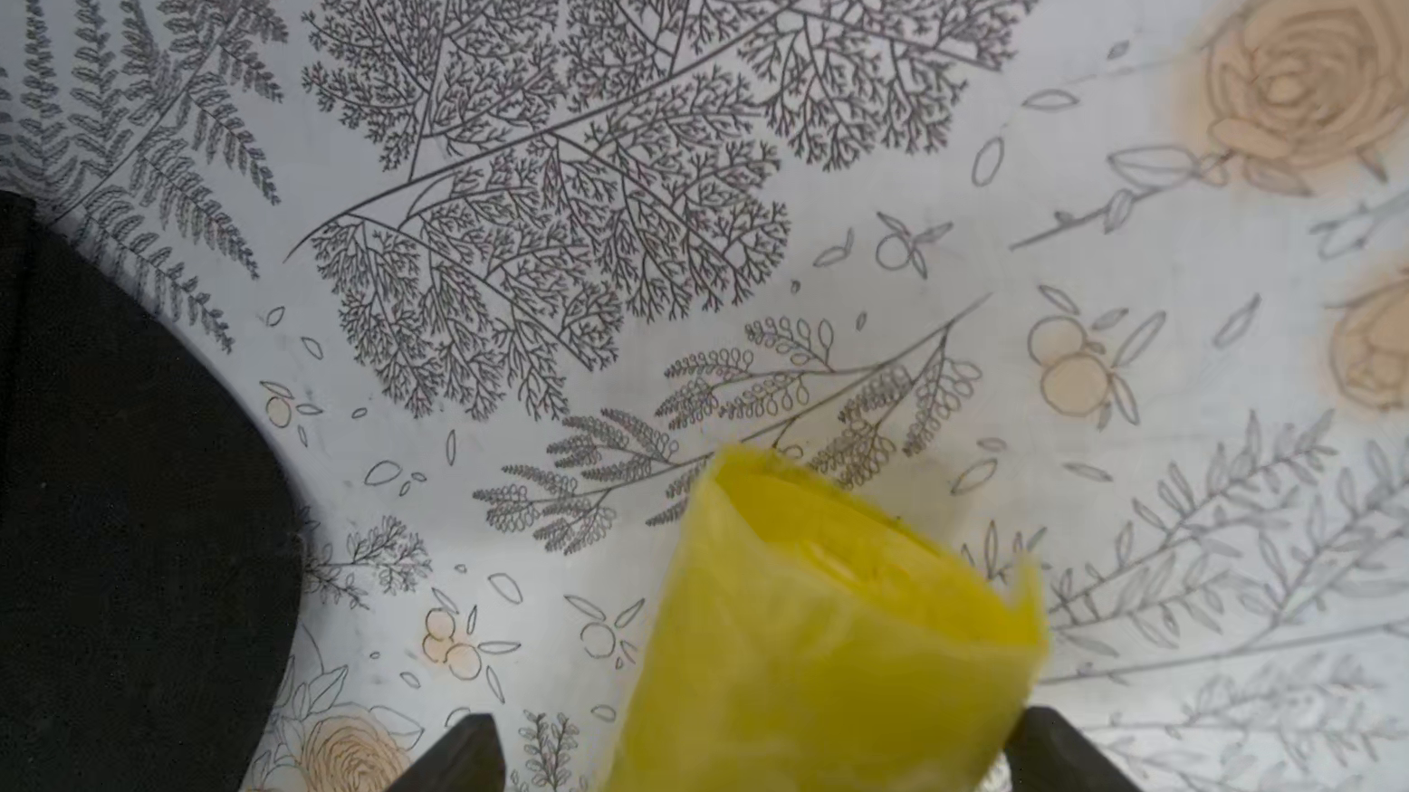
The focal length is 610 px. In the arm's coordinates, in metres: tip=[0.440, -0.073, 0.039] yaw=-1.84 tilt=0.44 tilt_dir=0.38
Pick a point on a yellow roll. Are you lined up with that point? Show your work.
Yellow roll: at (817, 691)
Spot straight below the gripper: (748, 735)
Gap right in the picture ~ 0.014 m
Gap up in the picture ~ 0.020 m
Picture right, in the arm's axes = (cos(yaw), sin(yaw)) = (cos(-1.84), sin(-1.84)) = (-0.266, -0.964)
Picture up, in the arm's axes = (-sin(yaw), cos(yaw)) = (0.964, -0.266)
Move = gap right * picture right + gap up * picture up = 0.014 * (-0.266, -0.964) + 0.020 * (0.964, -0.266) = (0.016, -0.019) m
New position = tip + move = (0.440, -0.073) + (0.016, -0.019) = (0.456, -0.092) m
Distance to move = sqrt(0.016**2 + (-0.019)**2) = 0.025 m
Lined up (within 0.02 m)? 0.025 >= 0.02, so no
